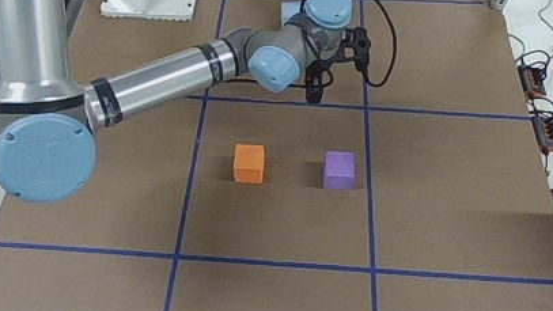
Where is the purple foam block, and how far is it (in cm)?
(340, 165), 107.3 cm
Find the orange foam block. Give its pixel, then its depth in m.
(249, 160), 1.074 m
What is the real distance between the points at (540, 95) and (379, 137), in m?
0.53
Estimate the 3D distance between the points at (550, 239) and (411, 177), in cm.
30.5
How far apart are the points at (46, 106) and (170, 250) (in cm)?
52.3
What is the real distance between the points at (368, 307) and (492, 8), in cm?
92.2
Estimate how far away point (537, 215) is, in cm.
107.0
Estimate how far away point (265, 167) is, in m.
1.13
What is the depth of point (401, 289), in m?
0.98
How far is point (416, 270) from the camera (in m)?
1.00
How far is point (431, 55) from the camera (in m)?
1.33
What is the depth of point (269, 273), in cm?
99.9
